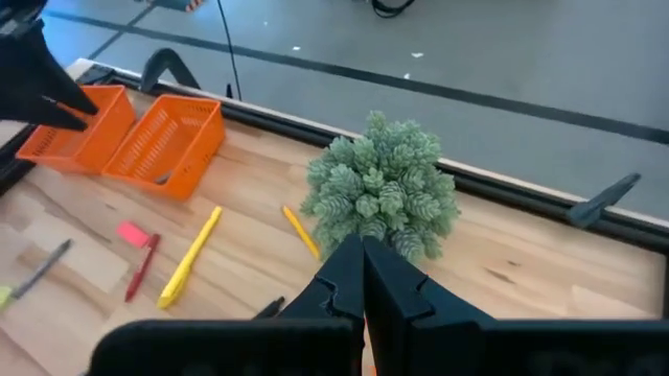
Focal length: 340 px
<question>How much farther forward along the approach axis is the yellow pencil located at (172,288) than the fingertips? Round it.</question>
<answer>23 centimetres</answer>
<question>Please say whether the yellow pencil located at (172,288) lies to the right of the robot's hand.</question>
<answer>no</answer>
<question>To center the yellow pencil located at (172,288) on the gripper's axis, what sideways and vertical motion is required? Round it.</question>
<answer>19 centimetres to the left, then 19 centimetres down</answer>
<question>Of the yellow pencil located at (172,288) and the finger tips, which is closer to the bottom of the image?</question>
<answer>the yellow pencil located at (172,288)</answer>
